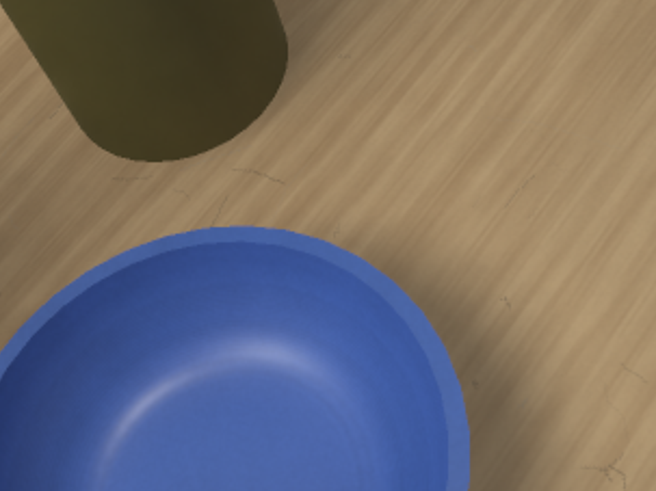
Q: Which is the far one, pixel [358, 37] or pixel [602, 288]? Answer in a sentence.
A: Pixel [358, 37] is more distant.
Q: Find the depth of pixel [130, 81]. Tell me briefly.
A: 7.9 inches.
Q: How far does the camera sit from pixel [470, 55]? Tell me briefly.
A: Depth: 8.7 inches.
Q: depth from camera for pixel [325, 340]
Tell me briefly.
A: Looks like 7.4 inches.
